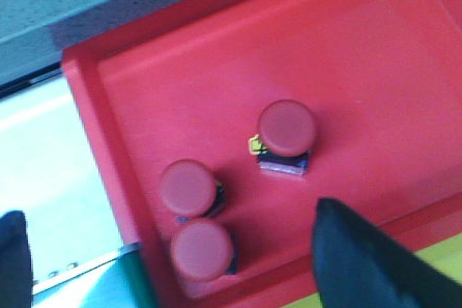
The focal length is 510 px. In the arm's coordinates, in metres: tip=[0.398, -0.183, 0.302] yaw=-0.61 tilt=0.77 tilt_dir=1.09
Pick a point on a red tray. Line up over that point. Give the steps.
Red tray: pixel (372, 27)
Going straight down, the gripper lands at: (224, 298)
Offset right in the image: about 0.132 m
Offset up in the image: about 0.206 m
Image right, in the arm's axes = (cos(yaw), sin(yaw)) = (cos(-0.61), sin(-0.61)) = (0.820, -0.573)
Image up, in the arm's axes = (-sin(yaw), cos(yaw)) = (0.573, 0.820)
Move = offset right * image right + offset up * image up = 0.132 * (0.820, -0.573) + 0.206 * (0.573, 0.820) = (0.226, 0.093) m
New position = tip + move = (0.398, -0.183) + (0.226, 0.093) = (0.624, -0.090) m
Length of the move = sqrt(0.226^2 + 0.093^2) = 0.244 m
Already lined up (within 0.02 m)? 0.244 >= 0.02, so no
